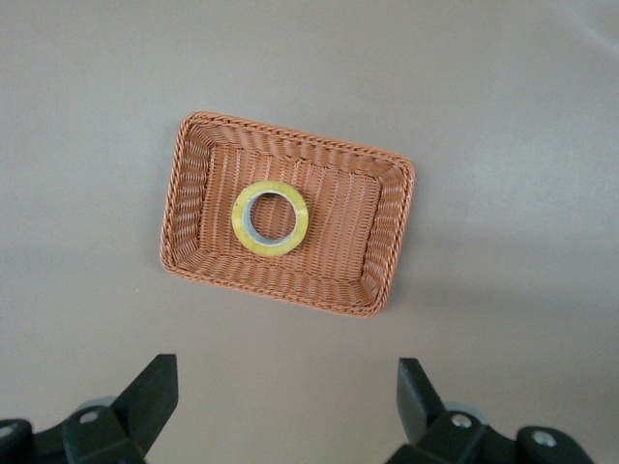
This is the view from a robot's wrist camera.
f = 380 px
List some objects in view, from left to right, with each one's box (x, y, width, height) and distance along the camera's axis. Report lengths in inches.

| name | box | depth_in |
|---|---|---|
| brown wicker basket | [161, 112, 254, 205] | 23.4 |
| yellow tape roll | [231, 181, 78, 75] | 21.8 |

